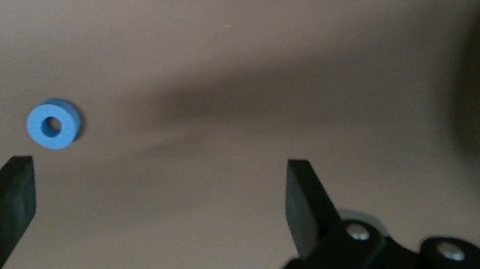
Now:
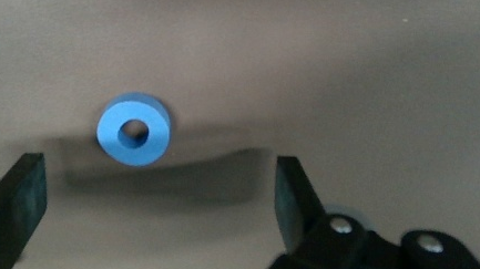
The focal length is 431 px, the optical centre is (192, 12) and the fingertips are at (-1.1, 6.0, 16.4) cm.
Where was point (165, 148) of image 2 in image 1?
[74, 135]
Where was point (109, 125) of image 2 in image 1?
[33, 122]
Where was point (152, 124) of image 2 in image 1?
[62, 119]
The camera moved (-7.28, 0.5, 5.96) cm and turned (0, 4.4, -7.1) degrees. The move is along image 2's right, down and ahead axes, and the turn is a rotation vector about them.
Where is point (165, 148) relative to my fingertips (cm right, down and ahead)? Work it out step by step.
In image 1: (74, 135)
Lens distortion: small
Without the rotation = (74, 135) rotated by (0, -4.4, 7.1) degrees = (23, 120)
Disparity in x = 23 - 165 = -142 px
Pixels from centre = 23 - 192 = -169 px
Depth = (focal length * move right - pixels from centre * move ahead) / disparity = (431 * (-7.28) - (-169) * 5.96) / (-142) = (-3137.68 - (-1007.24)) / (-142) = -2130.44 / (-142) = 15.0 cm
Right of the camera = (x - centre x) * depth / focal length = (165 - 192) * 15.0 / 431 = -0.9 cm
Down from the camera = (y - centre y) * depth / focal length = (148 - 12) * 15.0 / 431 = 4.7 cm
Offset = (right, down, depth) - fingertips = (-0.9, 4.7, 15.0) - (-1.1, 6.0, 16.4) = (0.2, -1.3, -1.4) cm
Is that point where the fingertips would close? maybe
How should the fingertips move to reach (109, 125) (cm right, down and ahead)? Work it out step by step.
In image 1: (33, 122)
Lens distortion: small
Without the rotation = (33, 122) rotated by (0, -4.4, 7.1) degrees = (-19, 102)
Disparity in x = -19 - 109 = -128 px
Pixels from centre = -19 - 192 = -211 px
Depth = (focal length * move right - pixels from centre * move ahead) / disparity = (431 * (-7.28) - (-211) * 5.96) / (-128) = (-3137.68 - (-1257.56)) / (-128) = -1880.12 / (-128) = 14.7 cm
Right of the camera = (x - centre x) * depth / focal length = (109 - 192) * 14.7 / 431 = -2.8 cm
Down from the camera = (y - centre y) * depth / focal length = (125 - 12) * 14.7 / 431 = 3.9 cm
Offset = (right, down, depth) - fingertips = (-2.8, 3.9, 14.7) - (-1.1, 6.0, 16.4) = (-1.7, -2.1, -1.7) cm
Is that point where the fingertips would close? no
